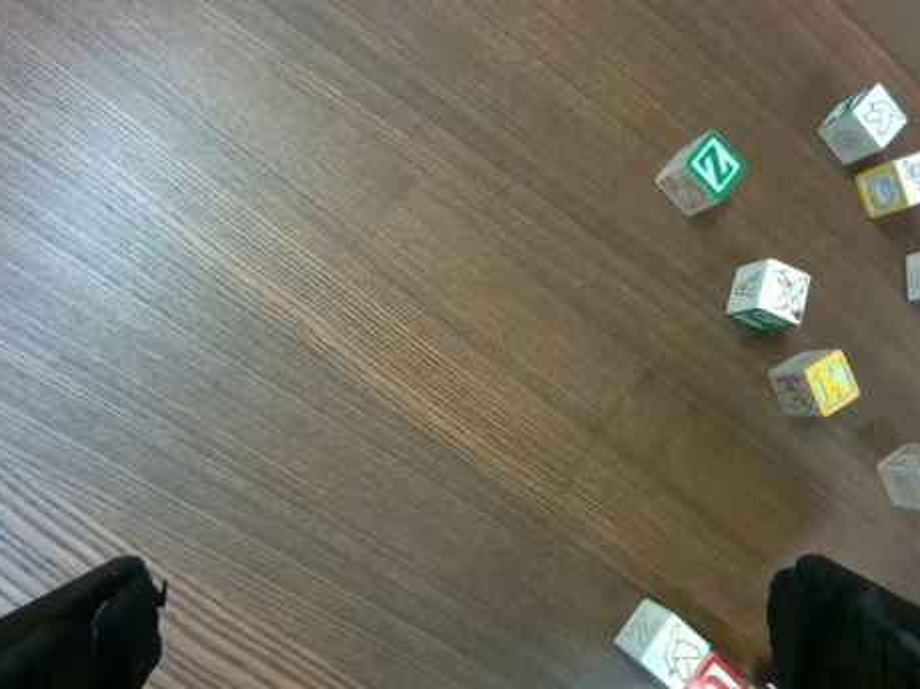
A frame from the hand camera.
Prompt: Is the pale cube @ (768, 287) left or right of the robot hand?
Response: right

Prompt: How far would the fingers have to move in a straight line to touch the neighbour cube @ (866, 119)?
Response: about 16.3 in

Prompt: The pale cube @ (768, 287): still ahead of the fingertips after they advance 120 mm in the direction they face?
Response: yes

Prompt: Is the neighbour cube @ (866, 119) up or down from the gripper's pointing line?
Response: up

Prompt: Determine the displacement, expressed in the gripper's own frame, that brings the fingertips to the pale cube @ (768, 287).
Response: right: 6.4 in, then down: 1.9 in, then forward: 10.6 in

